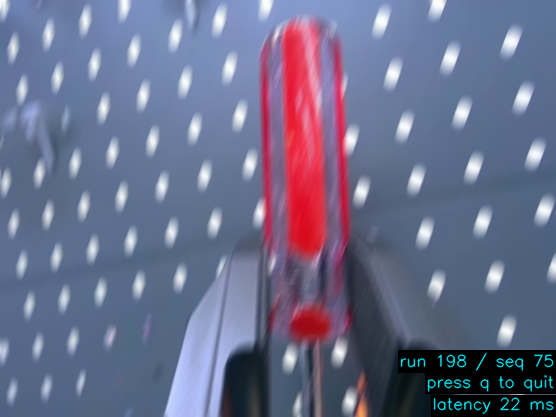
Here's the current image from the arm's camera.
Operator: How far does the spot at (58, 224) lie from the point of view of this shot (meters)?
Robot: Approx. 0.172m.
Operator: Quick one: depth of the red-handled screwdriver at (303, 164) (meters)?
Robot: Approx. 0.092m.
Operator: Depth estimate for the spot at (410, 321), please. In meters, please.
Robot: Approx. 0.062m.
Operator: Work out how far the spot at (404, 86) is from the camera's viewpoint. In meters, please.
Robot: Approx. 0.144m.
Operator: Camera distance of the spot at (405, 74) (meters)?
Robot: Approx. 0.143m.
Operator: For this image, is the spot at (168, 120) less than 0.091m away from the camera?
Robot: No.
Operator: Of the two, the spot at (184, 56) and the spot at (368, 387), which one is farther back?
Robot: The spot at (184, 56).
